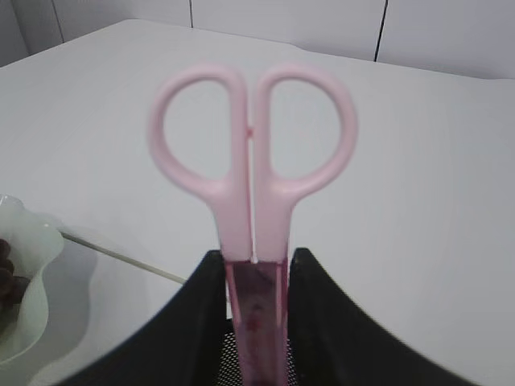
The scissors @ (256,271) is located 0.010m from the end effector's fingertips.
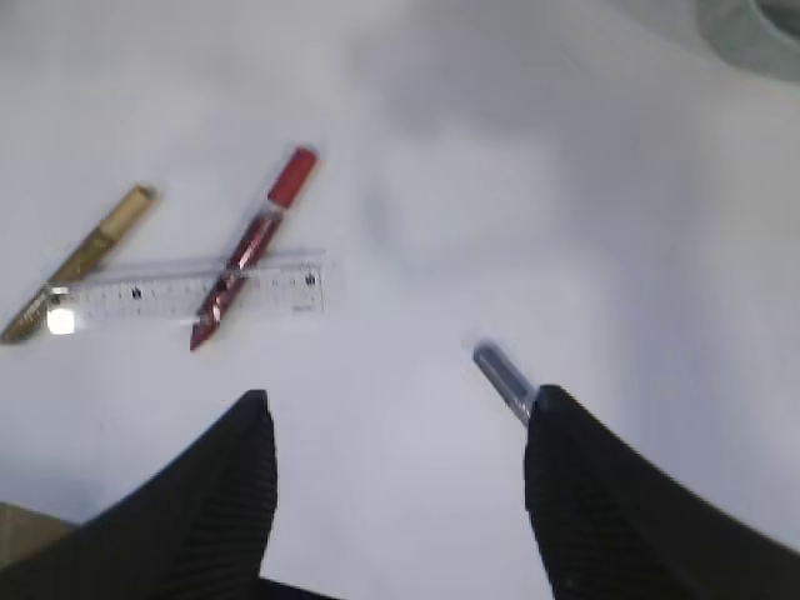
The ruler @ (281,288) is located 0.234m from the end effector's fingertips.
